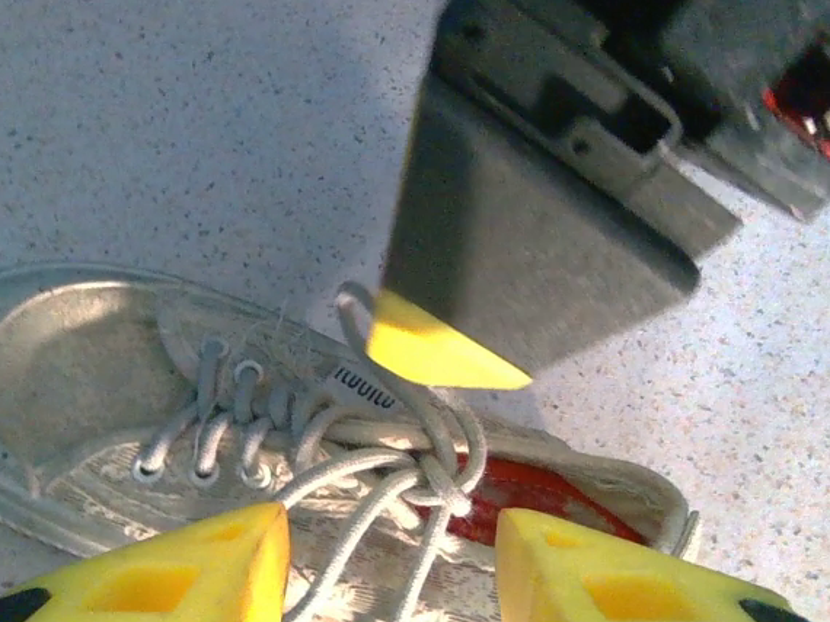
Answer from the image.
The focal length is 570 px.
To separate the knot at <440, 478> from the whitish-grey canvas sneaker at <50, 369> by inserting the gripper between them, on which side of the whitish-grey canvas sneaker at <50, 369> does it enter in the image, left or right? right
Which way, left or right, would the knot at <440, 478> travel in the picture if someone kicked it straight away from the whitish-grey canvas sneaker at <50, 369>? right
If your eyes travel up the frame, which of the knot at <440, 478> or the whitish-grey canvas sneaker at <50, 369> is the final one they meet? the whitish-grey canvas sneaker
